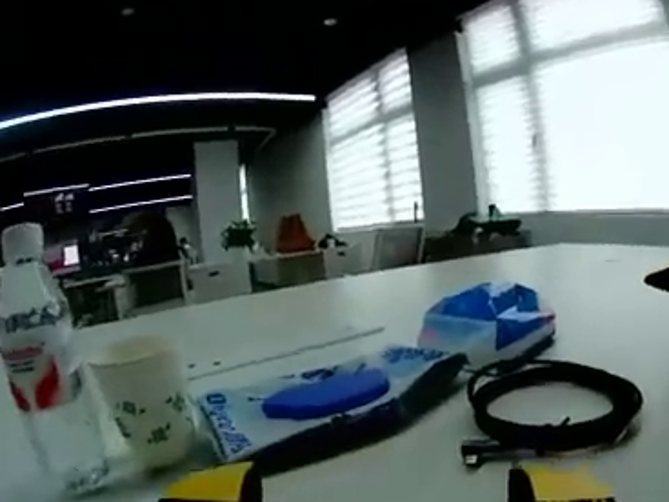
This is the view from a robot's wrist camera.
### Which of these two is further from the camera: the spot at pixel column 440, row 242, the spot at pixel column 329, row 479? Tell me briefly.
The spot at pixel column 440, row 242, it's more distant.

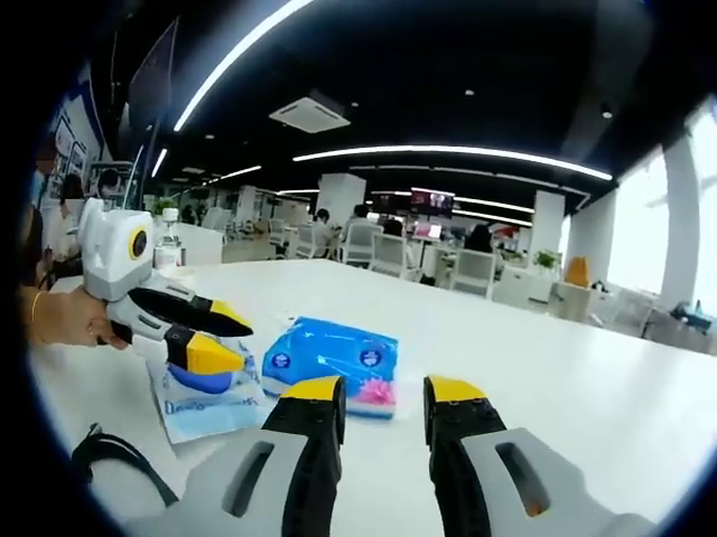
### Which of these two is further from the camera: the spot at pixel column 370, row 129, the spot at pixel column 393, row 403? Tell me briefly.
The spot at pixel column 370, row 129, it's more distant.

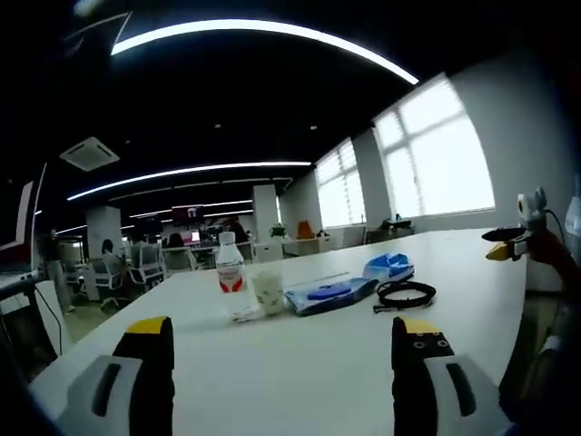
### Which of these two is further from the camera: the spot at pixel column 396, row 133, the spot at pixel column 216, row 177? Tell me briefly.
The spot at pixel column 216, row 177, it's more distant.

